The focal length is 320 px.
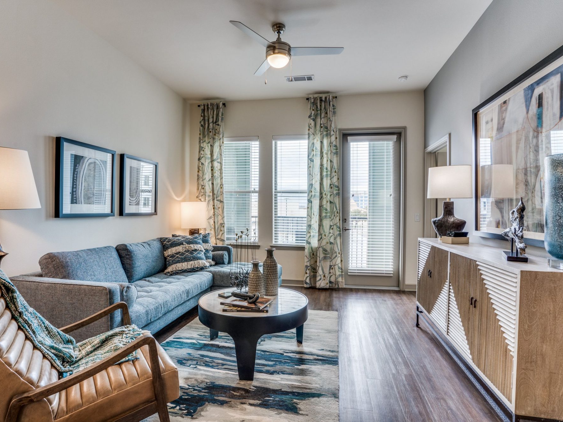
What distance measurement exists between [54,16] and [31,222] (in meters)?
1.73

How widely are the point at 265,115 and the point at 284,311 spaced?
140 inches

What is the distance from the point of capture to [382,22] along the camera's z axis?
3.01 m

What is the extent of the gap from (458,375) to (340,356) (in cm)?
82

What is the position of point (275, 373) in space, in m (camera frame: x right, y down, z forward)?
(-0.05, 1.14, 2.28)

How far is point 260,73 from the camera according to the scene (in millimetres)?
3345

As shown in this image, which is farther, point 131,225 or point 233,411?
point 131,225

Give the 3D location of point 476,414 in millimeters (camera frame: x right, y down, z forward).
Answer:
(1106, 1156, 1874)

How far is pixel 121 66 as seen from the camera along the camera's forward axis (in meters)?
3.55

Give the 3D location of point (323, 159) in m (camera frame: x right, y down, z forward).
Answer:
(0.61, -0.76, 4.85)

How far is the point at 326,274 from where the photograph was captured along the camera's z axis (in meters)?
4.83

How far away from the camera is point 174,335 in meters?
2.90

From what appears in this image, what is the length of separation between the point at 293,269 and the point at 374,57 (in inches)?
122

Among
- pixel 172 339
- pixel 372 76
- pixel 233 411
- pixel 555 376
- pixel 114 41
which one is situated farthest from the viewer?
pixel 372 76

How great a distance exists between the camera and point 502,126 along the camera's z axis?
99.8 inches

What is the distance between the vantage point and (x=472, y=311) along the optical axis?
2.12 metres

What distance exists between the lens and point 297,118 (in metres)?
5.00

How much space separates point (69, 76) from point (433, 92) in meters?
4.18

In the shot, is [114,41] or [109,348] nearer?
[109,348]

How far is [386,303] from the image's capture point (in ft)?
13.5

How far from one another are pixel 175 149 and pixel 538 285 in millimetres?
4512

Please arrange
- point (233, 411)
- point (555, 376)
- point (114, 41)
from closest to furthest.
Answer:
point (555, 376), point (233, 411), point (114, 41)

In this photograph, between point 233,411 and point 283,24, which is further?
point 283,24
